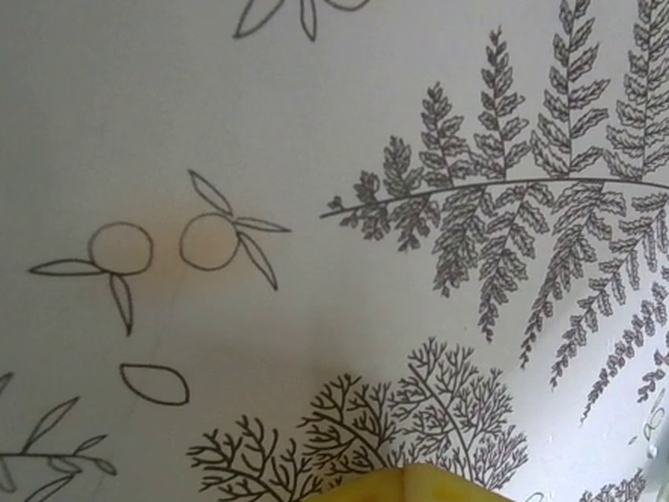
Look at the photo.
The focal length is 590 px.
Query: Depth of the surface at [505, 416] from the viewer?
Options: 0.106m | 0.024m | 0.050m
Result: 0.106m
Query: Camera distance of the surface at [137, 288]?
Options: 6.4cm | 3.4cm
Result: 6.4cm
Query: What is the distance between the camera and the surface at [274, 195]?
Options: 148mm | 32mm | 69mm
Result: 69mm
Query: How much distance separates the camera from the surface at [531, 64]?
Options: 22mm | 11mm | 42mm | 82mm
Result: 82mm
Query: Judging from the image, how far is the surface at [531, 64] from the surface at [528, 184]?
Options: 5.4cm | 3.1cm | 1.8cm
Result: 1.8cm
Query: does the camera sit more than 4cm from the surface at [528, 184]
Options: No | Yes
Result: Yes
